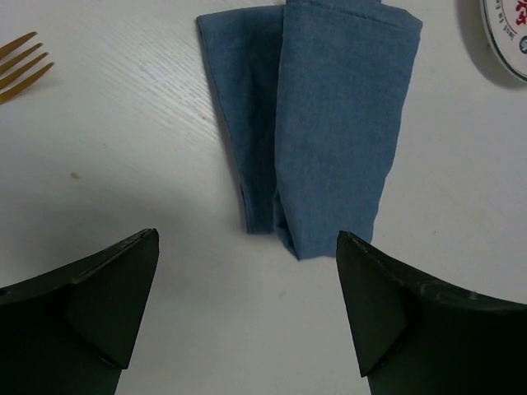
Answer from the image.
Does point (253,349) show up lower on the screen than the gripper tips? Yes.
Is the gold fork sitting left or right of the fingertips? Left.
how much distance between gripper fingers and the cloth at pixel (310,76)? 10.9 cm.
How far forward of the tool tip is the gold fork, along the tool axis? 11.2 cm.
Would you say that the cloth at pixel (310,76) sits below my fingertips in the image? No.
